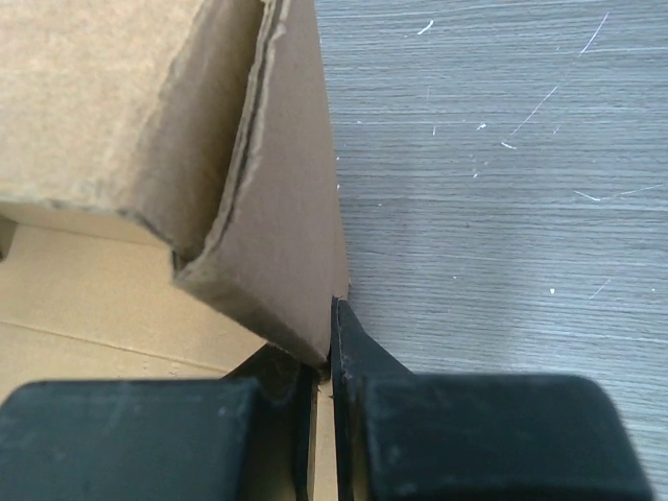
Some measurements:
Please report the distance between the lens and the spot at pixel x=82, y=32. 6.2 cm
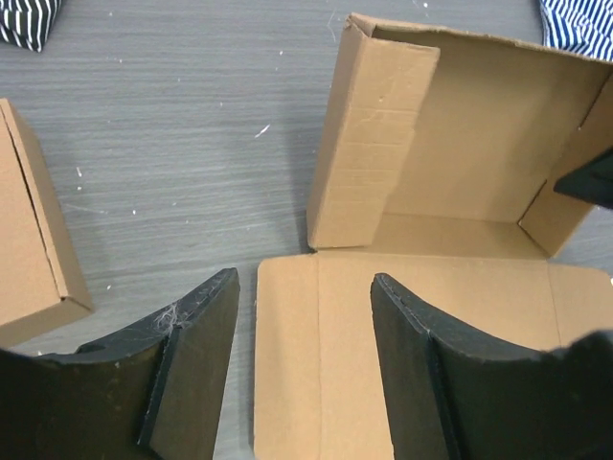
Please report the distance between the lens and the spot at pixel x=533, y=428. 4.8 cm
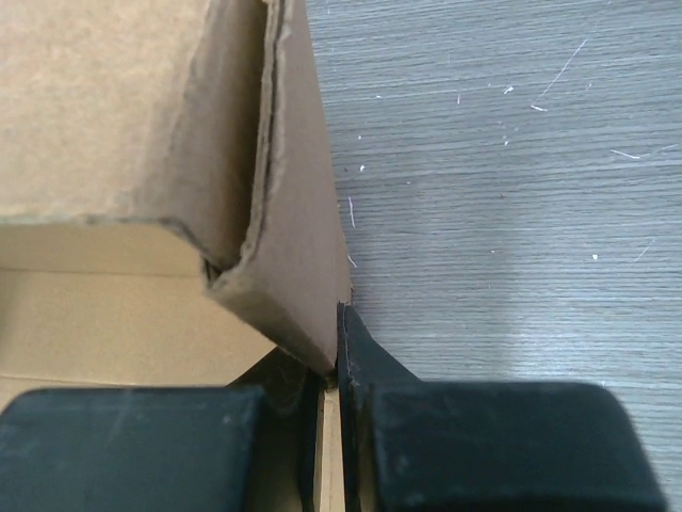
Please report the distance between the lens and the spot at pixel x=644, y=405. 18.9 cm
